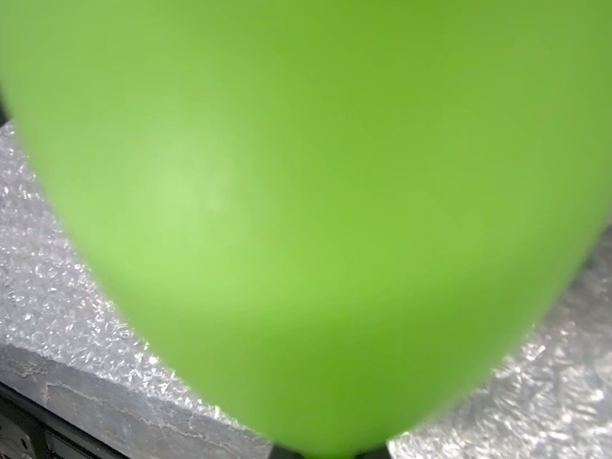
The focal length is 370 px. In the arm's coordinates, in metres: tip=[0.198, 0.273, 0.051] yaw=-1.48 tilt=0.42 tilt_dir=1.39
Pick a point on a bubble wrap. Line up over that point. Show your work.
Bubble wrap: at (557, 454)
Spot straight below the gripper: (379, 332)
Offset right in the picture: about 0.061 m
Offset up in the picture: about -0.028 m
Picture right, in the arm's axes = (cos(yaw), sin(yaw)) = (cos(-1.48), sin(-1.48)) = (0.091, -0.996)
Picture up, in the arm's axes = (-sin(yaw), cos(yaw)) = (0.996, 0.091)
Move = offset right * picture right + offset up * picture up = 0.061 * (0.091, -0.996) + (-0.028) * (0.996, 0.091) = (-0.022, -0.063) m
Goal = tip + move = (0.198, 0.273) + (-0.022, -0.063) = (0.176, 0.210) m
Distance to move = sqrt((-0.022)^2 + (-0.063)^2) = 0.067 m
Lined up already (within 0.02 m)? 0.067 >= 0.02, so no
